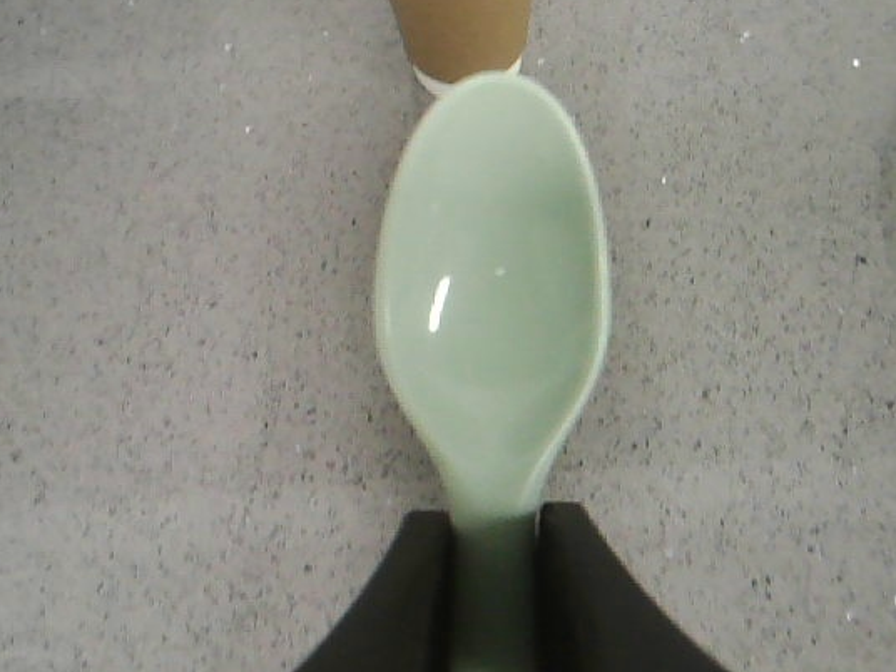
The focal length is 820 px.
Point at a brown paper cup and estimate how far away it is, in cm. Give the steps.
Pixel: (462, 32)
Edges: (403, 39), (525, 39)
Size in pixels = 525 - 403 = 122 px
Physical size ≈ 5.6 cm
Depth = focal length * physical size / size in pixels = 820 * 5.6 / 122 = 37.6 cm
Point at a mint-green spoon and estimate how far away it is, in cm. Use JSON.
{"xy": [492, 278], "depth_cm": 15.7}
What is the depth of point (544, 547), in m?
0.10
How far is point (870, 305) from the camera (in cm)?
38.1
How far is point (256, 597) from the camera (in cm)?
34.5
